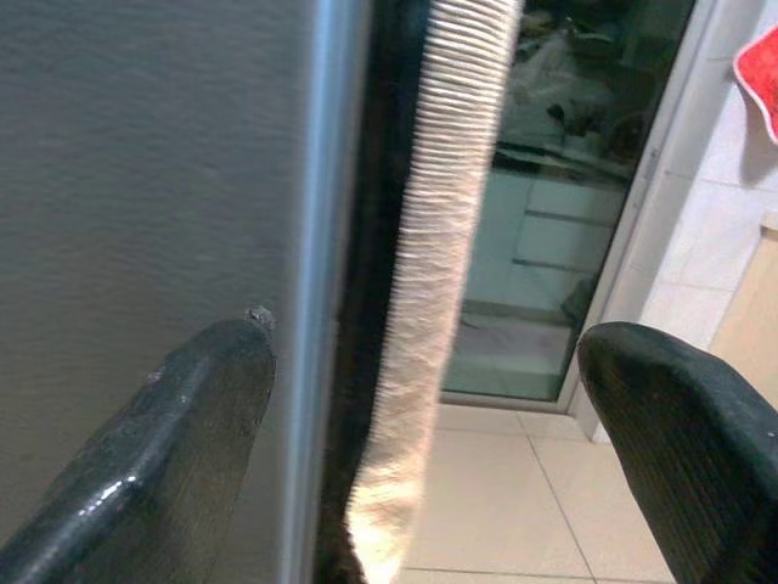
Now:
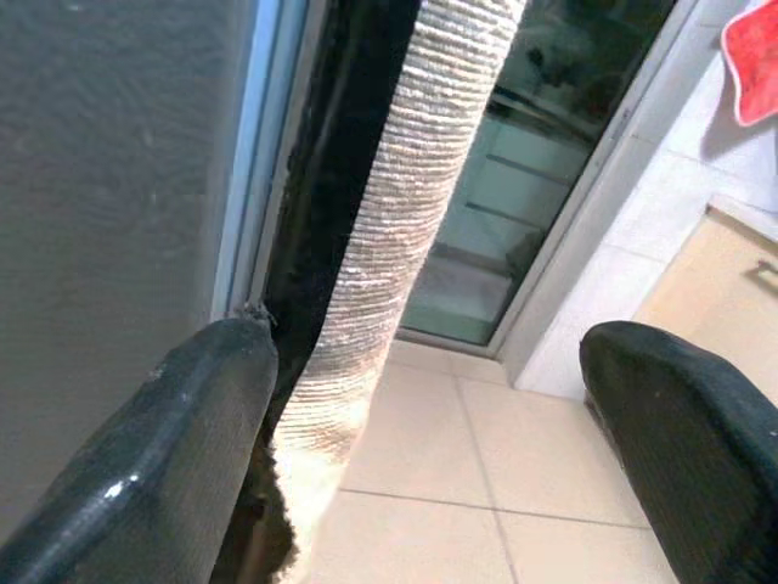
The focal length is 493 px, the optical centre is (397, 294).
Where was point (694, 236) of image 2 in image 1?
[755, 259]
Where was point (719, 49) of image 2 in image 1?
[733, 79]
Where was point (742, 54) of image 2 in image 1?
[759, 79]
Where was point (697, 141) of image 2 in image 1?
[733, 168]
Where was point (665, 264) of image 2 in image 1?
[729, 292]
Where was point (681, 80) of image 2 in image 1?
[703, 113]
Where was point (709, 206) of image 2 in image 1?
[763, 227]
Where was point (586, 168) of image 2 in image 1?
[625, 210]
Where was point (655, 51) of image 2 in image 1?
[671, 91]
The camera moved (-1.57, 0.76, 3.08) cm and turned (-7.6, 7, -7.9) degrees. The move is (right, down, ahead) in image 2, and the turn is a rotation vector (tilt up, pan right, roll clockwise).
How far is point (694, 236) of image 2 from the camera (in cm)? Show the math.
Match in image 1: (755, 259)
Lens distortion: small
Without the rotation = (755, 259) rotated by (7.6, -7, 7.9) degrees = (679, 240)
Disparity in x = 679 - 694 = -15 px
Pixels from centre = 679 - 397 = 282 px
Depth = (focal length × move right - pixels from centre × move ahead) / disparity = (493 × (-1.57) - 282 × 3.08) / (-15) = (-774.01 - 868.56) / (-15) = -1642.57 / (-15) = 109.5 cm
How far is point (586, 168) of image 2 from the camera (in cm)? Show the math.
Match in image 1: (625, 210)
Lens distortion: small
Without the rotation = (625, 210) rotated by (7.6, -7, 7.9) degrees = (574, 175)
Disparity in x = 574 - 586 = -12 px
Pixels from centre = 574 - 397 = 177 px
Depth = (focal length × move right - pixels from centre × move ahead) / disparity = (493 × (-1.57) - 177 × 3.08) / (-12) = (-774.01 - 545.16) / (-12) = -1319.17 / (-12) = 109.9 cm
